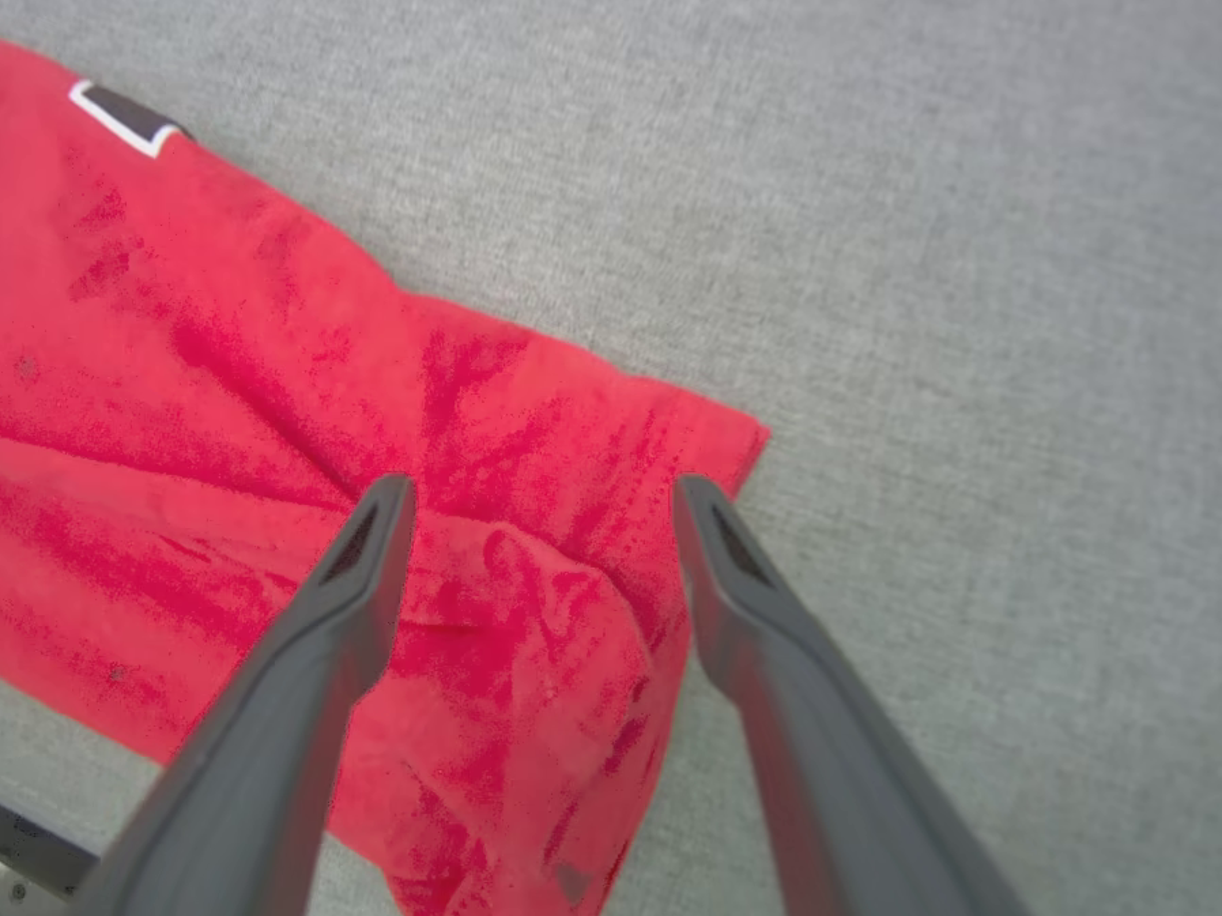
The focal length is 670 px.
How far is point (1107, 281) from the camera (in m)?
0.149
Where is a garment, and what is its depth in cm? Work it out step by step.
Location: (75, 383)
Edge pixels: (11, 684), (265, 184)
Apparent size = √((265 − 11)² + (684 − 184)²) = 561 px
Physical size ≈ 12.9 cm
Distance = focal length × physical size / apparent size = 670 × 12.9 / 561 = 15.4 cm
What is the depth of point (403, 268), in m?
0.158
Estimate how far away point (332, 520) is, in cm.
13.8
